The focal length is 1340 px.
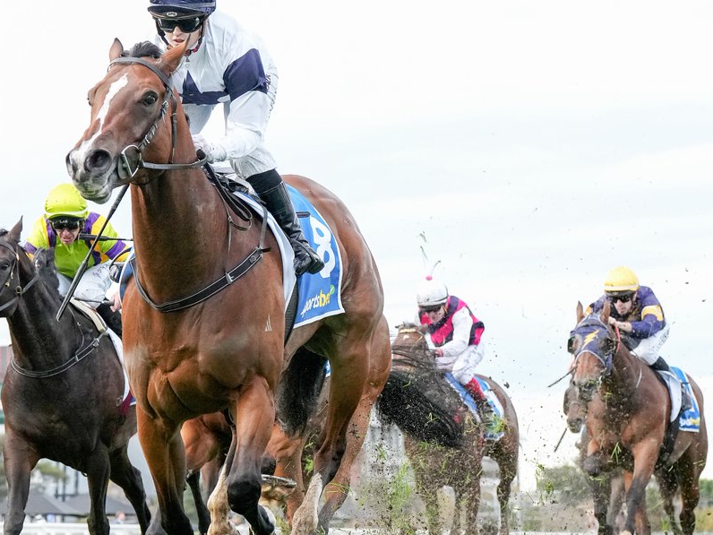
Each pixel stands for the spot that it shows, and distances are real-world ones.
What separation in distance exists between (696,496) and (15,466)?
690 cm

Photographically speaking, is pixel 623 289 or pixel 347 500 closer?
pixel 347 500

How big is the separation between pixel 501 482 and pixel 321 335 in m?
6.96

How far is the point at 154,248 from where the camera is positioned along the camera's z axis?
5898mm

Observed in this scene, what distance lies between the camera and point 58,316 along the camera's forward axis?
715 cm

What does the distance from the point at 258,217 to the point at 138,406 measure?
1.09 meters

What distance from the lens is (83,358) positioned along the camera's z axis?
939 centimetres

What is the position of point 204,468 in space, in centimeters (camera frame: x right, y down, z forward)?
(-109, 144, 955)

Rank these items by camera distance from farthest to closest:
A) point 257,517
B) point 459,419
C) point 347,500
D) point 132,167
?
1. point 459,419
2. point 347,500
3. point 257,517
4. point 132,167

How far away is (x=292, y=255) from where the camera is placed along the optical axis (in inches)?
261

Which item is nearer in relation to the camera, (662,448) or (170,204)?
(170,204)

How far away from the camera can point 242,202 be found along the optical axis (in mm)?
6460

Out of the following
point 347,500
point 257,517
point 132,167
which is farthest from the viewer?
point 347,500

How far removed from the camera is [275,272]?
6.35 m

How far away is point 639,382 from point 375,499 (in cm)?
427

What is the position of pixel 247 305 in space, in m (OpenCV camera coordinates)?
(-0.49, 0.17, 6.01)

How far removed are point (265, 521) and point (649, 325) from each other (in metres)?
6.90

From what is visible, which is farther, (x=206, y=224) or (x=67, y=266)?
(x=67, y=266)

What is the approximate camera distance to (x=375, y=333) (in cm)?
830

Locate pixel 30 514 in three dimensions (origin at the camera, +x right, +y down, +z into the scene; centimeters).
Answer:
(-1344, 1021, 5450)

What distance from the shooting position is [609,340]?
38.7ft

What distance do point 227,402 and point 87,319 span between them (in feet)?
13.1

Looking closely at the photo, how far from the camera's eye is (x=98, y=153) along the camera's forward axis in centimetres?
511
